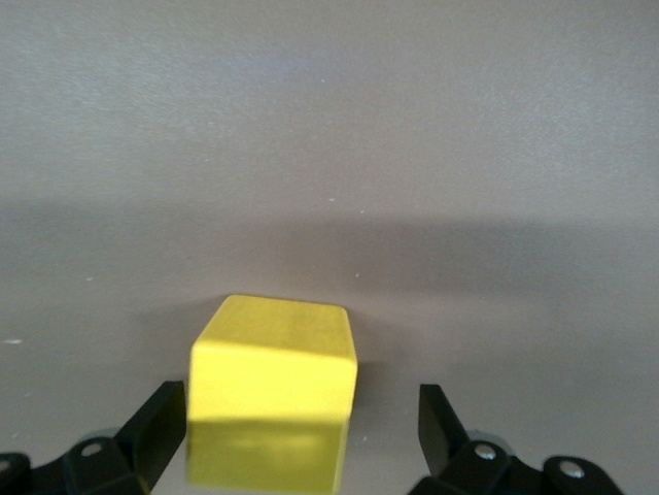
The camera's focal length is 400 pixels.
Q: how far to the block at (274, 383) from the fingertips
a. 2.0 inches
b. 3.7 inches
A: a.
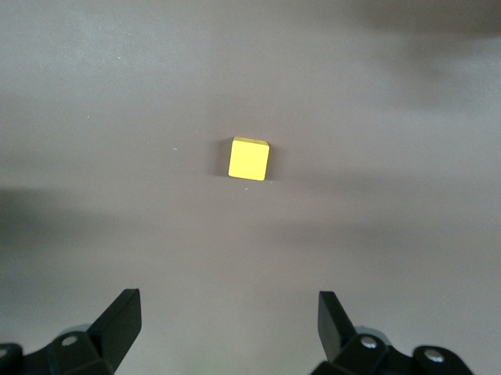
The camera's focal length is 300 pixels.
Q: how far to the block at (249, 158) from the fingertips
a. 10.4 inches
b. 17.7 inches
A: a.
